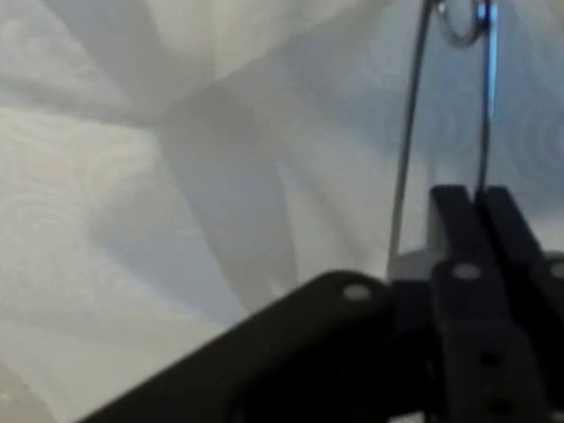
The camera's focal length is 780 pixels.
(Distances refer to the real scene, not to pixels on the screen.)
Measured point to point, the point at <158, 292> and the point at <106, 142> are 52 millimeters apart.
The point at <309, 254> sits 234 millimeters from the camera.
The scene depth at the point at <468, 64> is 175 millimeters.
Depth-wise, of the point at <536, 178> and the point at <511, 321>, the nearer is the point at <511, 321>.
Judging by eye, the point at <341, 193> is 213 millimeters from the camera.
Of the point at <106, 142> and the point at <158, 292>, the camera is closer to the point at <106, 142>.
